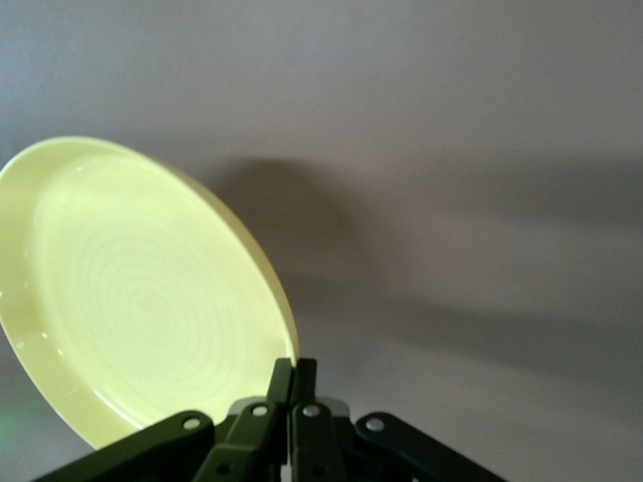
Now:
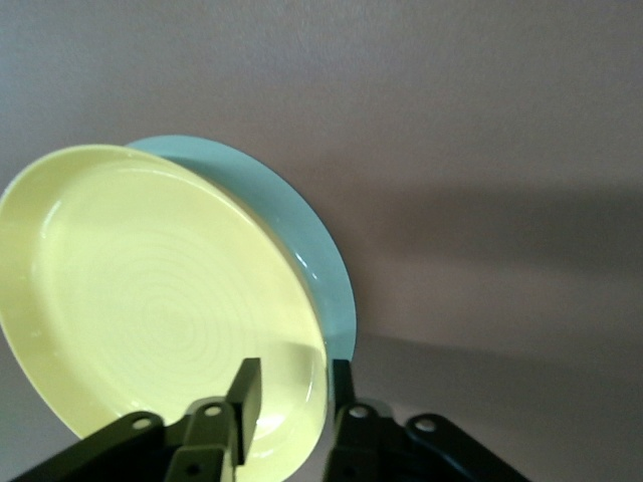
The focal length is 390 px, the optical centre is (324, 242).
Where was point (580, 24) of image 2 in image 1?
[381, 238]
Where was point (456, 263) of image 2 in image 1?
[332, 355]
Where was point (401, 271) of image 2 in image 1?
[301, 356]
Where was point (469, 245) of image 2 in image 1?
[337, 346]
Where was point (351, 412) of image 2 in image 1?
on the gripper
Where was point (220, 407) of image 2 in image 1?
on the gripper
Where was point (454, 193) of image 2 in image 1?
[326, 316]
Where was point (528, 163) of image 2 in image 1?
[364, 305]
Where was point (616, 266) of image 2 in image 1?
[418, 365]
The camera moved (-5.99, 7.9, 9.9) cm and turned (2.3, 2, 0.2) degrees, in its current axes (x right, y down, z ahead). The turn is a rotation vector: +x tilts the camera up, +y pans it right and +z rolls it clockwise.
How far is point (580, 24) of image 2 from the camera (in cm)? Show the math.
In image 1: (381, 238)
Lens distortion: small
Without the rotation = (381, 238) rotated by (-2.3, -2, -0.2) degrees = (367, 253)
Disparity in y = 253 − 24 = 229 px
Pixels from centre = 253 − 242 = 11 px
Depth = (focal length × move down − pixels from centre × move ahead) ÷ disparity = (390 × 7.9 − 11 × 9.9) ÷ 229 = (3081 − 108.9) ÷ 229 = 2972.1 ÷ 229 = 13.0 cm
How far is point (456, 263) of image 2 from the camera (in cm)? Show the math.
In image 1: (332, 355)
Lens distortion: small
Without the rotation = (332, 355) rotated by (-2.3, -2, -0.2) degrees = (319, 372)
Disparity in x = 319 − 456 = -137 px
Pixels from centre = 319 − 324 = -5 px
Depth = (focal length × move right − pixels from centre × move ahead) ÷ disparity = (390 × (-5.99) − (-5) × 9.9) ÷ (-137) = (-2336.1 − (-49.5)) ÷ (-137) = -2286.6 ÷ (-137) = 16.7 cm
